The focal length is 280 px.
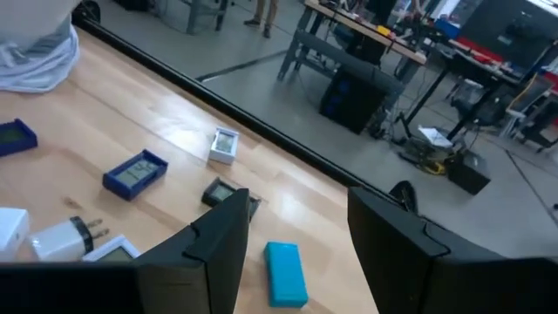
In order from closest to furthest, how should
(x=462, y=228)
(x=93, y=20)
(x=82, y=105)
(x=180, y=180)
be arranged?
(x=180, y=180), (x=82, y=105), (x=93, y=20), (x=462, y=228)

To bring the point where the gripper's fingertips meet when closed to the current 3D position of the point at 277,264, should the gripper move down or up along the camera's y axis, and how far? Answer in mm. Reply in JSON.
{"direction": "down", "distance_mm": 91}

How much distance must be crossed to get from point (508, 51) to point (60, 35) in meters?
3.062

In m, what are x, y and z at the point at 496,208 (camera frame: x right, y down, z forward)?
(2.030, 0.484, 2.606)

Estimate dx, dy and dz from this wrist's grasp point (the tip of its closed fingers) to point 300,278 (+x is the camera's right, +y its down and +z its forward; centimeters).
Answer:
(1.2, 10.4, 17.3)

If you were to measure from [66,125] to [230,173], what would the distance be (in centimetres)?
20.5

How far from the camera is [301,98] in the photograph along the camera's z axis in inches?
114.59

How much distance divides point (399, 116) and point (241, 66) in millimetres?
1789

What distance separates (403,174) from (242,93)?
1566 mm

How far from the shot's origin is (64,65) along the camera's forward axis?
0.387 meters

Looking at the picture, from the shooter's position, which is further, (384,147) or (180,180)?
(384,147)

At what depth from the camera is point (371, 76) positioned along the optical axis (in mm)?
2548

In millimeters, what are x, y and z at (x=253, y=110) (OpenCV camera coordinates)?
(-197, -372, 2340)

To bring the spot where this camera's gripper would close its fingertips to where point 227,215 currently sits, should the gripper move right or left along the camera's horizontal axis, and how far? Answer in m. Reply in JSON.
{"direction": "left", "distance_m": 0.025}

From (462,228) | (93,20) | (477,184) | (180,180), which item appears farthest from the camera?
(477,184)

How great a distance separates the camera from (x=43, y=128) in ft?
1.055

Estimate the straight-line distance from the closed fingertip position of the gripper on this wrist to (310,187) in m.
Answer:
0.329

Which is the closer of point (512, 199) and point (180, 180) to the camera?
point (180, 180)

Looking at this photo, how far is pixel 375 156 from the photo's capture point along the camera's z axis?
253.3 centimetres

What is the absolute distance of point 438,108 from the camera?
149.54 inches

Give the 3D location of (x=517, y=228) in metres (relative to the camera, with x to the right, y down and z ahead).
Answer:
(2.091, 0.630, 2.450)

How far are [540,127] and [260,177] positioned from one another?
5.219 metres

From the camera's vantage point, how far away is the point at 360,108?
8.705 ft

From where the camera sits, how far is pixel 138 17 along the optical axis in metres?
2.919

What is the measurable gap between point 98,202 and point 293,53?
2.885 m

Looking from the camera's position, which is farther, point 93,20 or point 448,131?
point 448,131

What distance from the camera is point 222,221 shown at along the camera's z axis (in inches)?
3.03
